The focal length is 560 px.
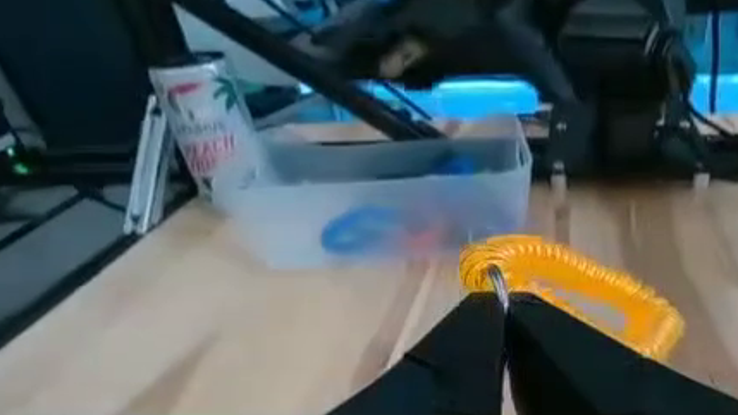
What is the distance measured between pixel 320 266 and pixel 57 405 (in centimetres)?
18.3

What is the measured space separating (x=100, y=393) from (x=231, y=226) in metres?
0.19

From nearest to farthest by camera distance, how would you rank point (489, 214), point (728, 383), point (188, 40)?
point (728, 383) < point (489, 214) < point (188, 40)

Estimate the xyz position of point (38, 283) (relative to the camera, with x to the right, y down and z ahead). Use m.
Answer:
(-0.256, 0.060, 0.476)

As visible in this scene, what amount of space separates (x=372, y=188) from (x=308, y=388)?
13.9 cm

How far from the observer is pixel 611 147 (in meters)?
0.47

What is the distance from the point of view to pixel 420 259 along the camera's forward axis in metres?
0.42

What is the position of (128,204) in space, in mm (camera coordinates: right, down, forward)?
(-218, -3, 552)

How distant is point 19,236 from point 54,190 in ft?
0.30

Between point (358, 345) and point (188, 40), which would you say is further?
point (188, 40)

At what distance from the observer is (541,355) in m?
0.08

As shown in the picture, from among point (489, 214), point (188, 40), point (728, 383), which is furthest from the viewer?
point (188, 40)

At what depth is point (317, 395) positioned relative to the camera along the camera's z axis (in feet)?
1.06

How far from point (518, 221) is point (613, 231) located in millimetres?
86

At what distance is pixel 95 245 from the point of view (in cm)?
51.8

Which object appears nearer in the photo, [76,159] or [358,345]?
[358,345]

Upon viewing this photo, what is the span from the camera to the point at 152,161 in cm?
55.1

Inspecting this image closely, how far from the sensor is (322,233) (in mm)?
423

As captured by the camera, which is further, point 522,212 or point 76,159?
point 76,159

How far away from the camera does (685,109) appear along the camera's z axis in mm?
448

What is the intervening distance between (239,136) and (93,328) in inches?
7.59

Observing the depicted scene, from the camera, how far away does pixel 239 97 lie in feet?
1.71

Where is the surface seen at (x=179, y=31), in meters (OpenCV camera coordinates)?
(-0.161, -0.151, 0.519)
